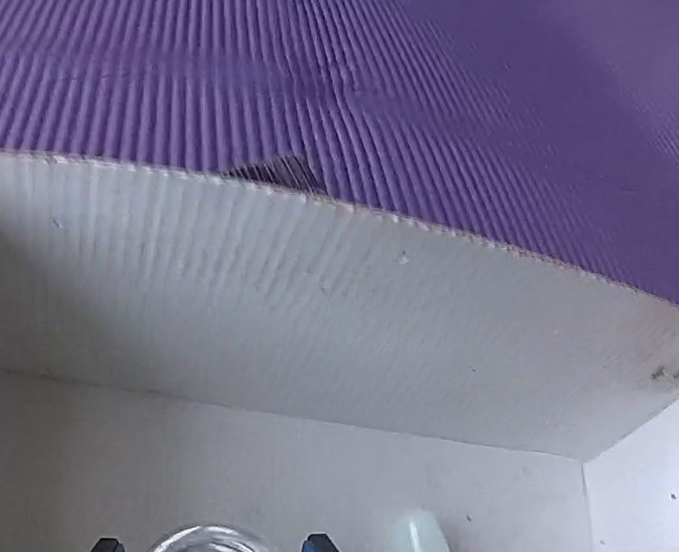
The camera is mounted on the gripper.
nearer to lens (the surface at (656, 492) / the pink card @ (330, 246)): Pink card not found.
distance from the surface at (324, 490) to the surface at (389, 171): 230 millimeters.
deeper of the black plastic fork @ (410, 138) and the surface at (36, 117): Black plastic fork not visible.
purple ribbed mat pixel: (218, 37)
